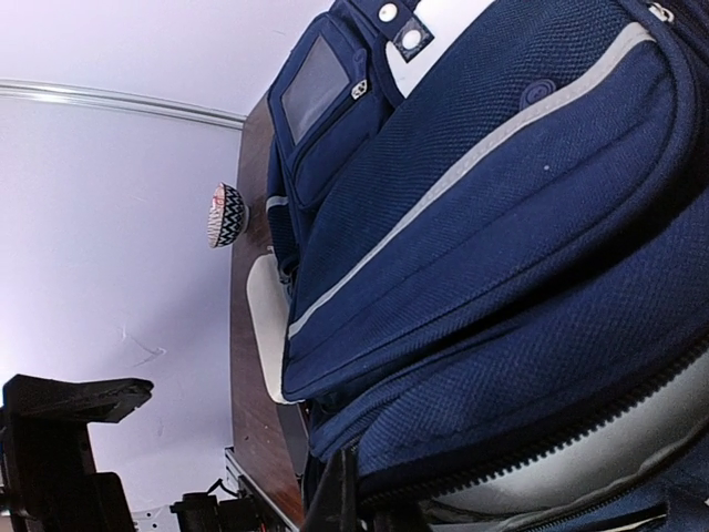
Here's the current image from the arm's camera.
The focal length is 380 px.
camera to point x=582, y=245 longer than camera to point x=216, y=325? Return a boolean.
False

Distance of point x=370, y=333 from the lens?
Roughly 12.9 centimetres.

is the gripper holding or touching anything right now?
Can't tell for sure, the dark parts at the bottom edge are right by the fabric but no clear grasp is visible.

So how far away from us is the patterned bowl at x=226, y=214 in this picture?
Roughly 57.8 centimetres.

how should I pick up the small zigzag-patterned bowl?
Pinch it gently by the rim and keep it level in case there's something in it.

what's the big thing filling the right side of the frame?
a navy blue bag

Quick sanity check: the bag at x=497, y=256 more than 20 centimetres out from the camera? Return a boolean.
False

